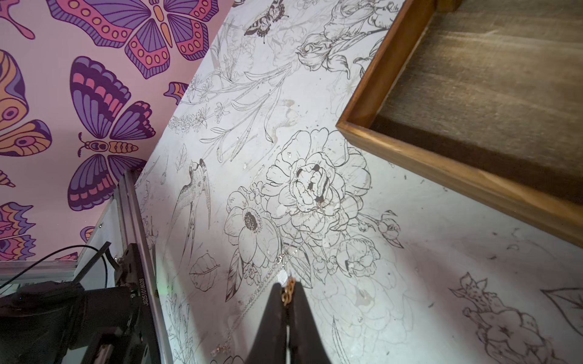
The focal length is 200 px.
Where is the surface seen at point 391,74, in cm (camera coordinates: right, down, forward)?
(8.3, -7.6, 16.1)

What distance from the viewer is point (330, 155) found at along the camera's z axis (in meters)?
0.191

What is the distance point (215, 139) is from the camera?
0.310 m

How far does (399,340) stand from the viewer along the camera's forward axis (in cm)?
13.0

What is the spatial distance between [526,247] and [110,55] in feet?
1.945

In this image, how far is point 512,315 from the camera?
0.107 m

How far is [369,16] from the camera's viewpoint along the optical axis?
20.4 centimetres

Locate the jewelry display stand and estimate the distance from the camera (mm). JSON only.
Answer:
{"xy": [473, 104], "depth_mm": 136}

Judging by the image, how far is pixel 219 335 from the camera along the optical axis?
0.213 m

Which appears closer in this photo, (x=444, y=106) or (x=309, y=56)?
(x=444, y=106)

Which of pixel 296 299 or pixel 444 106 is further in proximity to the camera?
pixel 444 106

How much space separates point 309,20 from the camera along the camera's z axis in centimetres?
25.4

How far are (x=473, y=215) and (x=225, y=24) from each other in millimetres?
453

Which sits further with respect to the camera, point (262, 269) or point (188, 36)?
point (188, 36)

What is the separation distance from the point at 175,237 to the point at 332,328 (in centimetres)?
25.3

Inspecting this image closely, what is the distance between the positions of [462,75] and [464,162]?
6.0 cm

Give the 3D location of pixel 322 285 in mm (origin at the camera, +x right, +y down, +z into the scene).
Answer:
(29, 81, 166)

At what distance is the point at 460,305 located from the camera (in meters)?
0.118
